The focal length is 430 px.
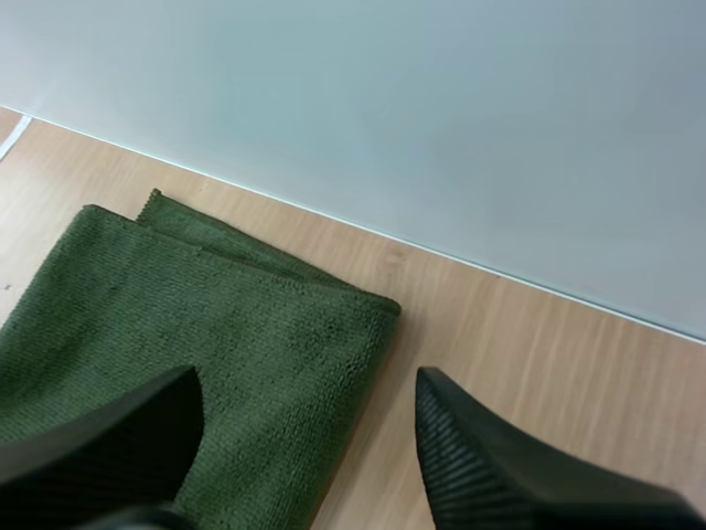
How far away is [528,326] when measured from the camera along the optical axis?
186 millimetres

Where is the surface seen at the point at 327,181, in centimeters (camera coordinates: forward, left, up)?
(20.0, 1.4, 4.1)

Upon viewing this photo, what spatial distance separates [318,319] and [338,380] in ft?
0.103

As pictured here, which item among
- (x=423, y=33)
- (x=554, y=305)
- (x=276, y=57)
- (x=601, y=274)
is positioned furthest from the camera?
(x=554, y=305)

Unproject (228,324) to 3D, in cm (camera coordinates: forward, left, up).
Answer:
(22.3, 6.7, -2.9)

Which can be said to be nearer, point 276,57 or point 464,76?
point 464,76

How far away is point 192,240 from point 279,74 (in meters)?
0.145

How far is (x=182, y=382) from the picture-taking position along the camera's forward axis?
0.352ft

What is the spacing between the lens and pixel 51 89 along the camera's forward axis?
0.867 ft

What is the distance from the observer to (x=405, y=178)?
16.6cm

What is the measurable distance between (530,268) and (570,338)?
34mm

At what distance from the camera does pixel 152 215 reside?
10.67 inches

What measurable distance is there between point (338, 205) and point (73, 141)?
0.781 feet

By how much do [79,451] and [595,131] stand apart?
128 millimetres

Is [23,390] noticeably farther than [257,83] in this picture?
Yes

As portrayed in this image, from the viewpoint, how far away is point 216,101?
0.175m

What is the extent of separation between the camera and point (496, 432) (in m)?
0.079

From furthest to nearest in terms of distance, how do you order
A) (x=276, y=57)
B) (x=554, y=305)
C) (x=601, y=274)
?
1. (x=554, y=305)
2. (x=601, y=274)
3. (x=276, y=57)

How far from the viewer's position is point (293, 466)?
0.601 ft

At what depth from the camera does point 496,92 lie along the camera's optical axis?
106 mm

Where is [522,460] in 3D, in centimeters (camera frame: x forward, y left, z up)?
(6.7, -2.6, -3.0)

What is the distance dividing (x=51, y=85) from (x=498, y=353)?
295mm

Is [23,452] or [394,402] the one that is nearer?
[23,452]
